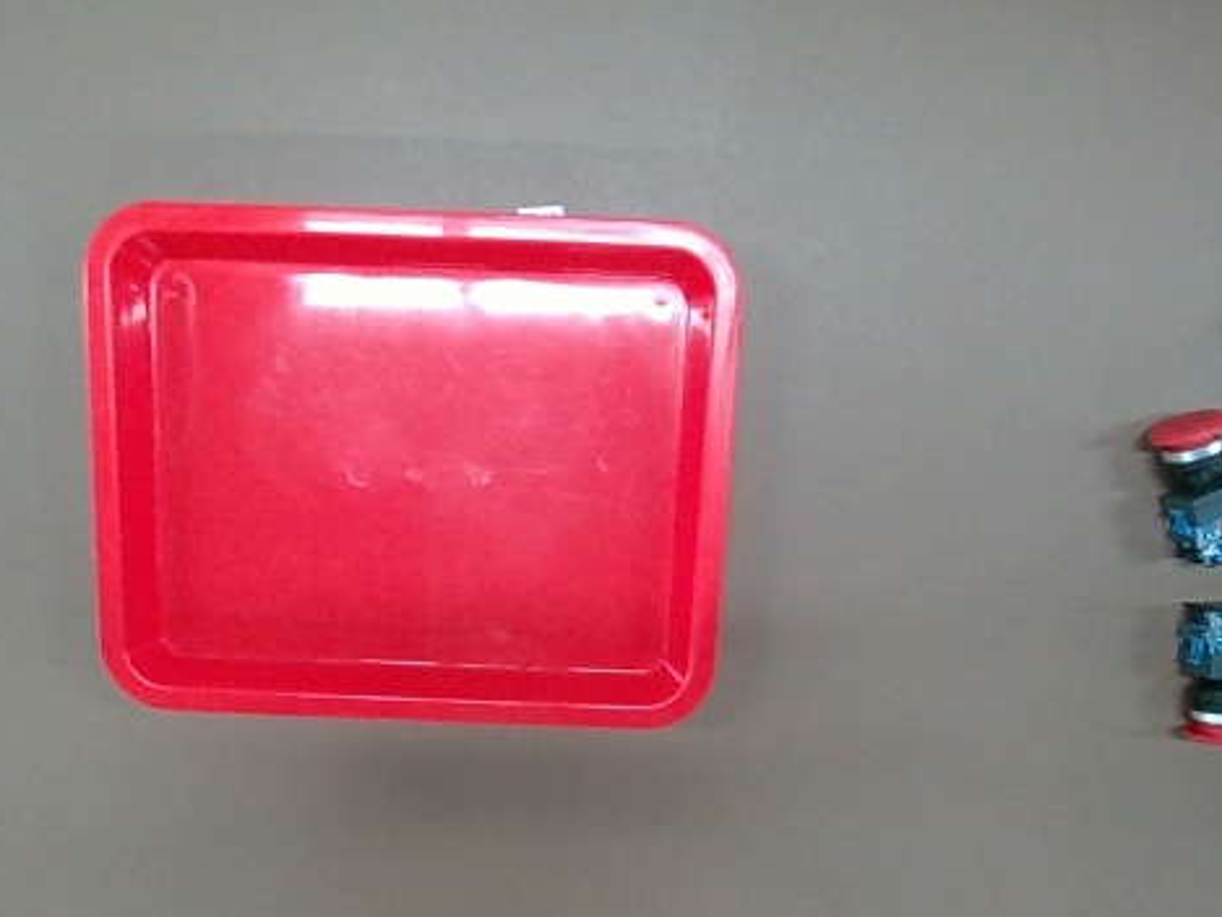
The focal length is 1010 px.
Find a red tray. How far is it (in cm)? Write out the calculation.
Pixel: (412, 451)
Edge pixels: (95, 453), (728, 476)
Size in the image = √((728 − 95)² + (476 − 453)²) = 633 px
Real size ≈ 32.8 cm
Depth = focal length × real size ÷ size in the image = 1010 × 32.8 ÷ 633 = 52.3 cm
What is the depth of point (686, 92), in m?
0.51
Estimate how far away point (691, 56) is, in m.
0.51
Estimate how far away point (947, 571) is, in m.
0.56
